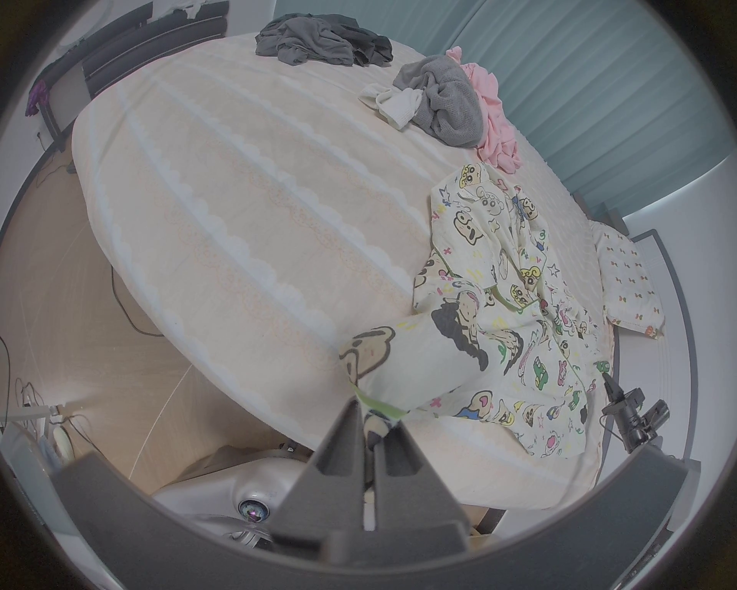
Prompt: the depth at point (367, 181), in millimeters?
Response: It's about 198 millimeters away.

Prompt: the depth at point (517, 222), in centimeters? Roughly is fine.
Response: The camera is 24 centimeters from point (517, 222).

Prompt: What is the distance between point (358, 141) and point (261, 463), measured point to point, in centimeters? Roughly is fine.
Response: 51 centimeters or so.

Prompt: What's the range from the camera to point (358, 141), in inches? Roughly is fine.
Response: About 8 inches from the camera.

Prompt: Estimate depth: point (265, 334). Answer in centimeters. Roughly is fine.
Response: 13 centimeters.

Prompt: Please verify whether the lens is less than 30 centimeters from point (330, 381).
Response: Yes.

